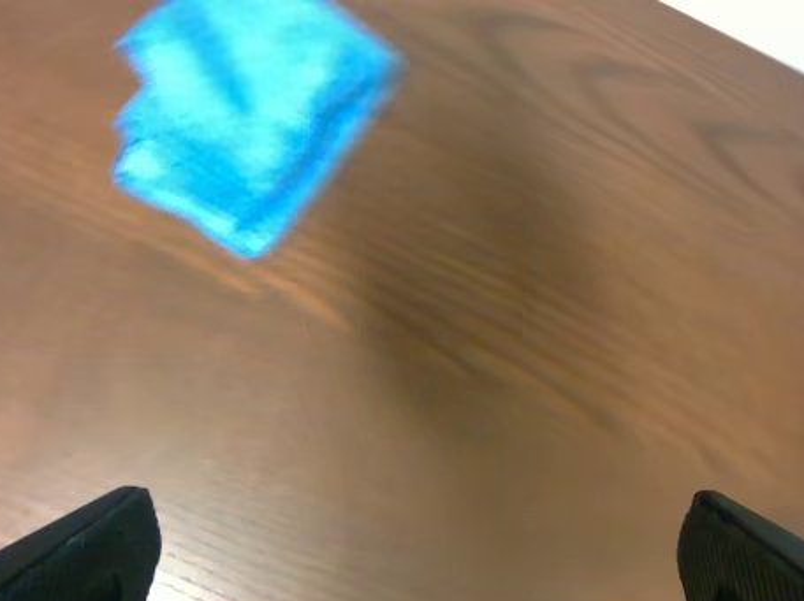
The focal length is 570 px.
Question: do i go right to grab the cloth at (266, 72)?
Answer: No.

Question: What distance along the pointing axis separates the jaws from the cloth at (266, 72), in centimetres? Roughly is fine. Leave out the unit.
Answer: 28

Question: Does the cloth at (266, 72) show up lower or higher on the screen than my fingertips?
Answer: Higher.

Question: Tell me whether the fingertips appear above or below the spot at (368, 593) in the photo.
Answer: Above.

